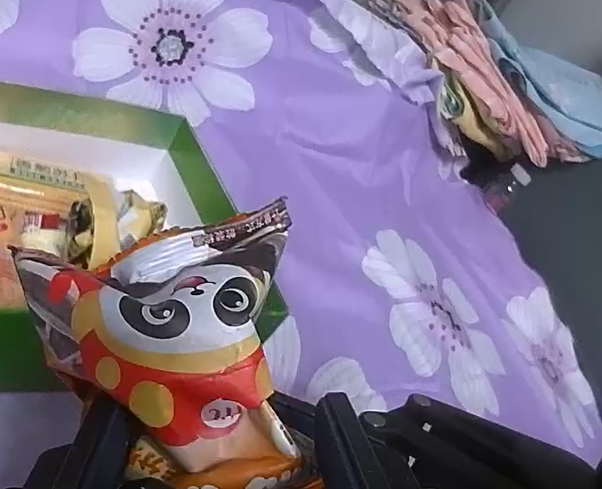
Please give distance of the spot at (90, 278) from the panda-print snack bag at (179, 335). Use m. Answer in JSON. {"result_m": 0.028}
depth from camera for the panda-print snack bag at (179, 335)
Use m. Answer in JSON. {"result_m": 0.102}
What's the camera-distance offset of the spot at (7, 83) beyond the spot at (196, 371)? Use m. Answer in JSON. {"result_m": 0.193}
